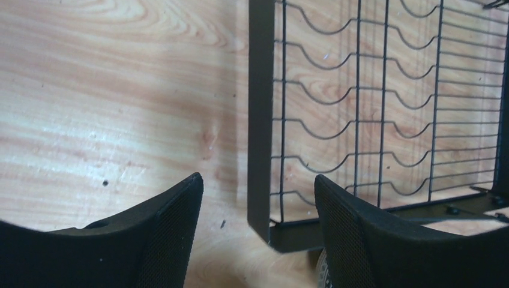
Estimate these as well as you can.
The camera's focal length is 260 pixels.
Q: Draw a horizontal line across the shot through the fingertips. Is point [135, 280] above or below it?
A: Point [135, 280] appears below the fingertips in the shot.
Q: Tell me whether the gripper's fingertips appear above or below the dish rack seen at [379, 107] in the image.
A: In the image, the gripper's fingertips are below the dish rack seen at [379, 107].
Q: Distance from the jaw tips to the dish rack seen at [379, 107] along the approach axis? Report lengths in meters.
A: That'd be 0.163 m.
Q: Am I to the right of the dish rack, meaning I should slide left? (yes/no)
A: No.
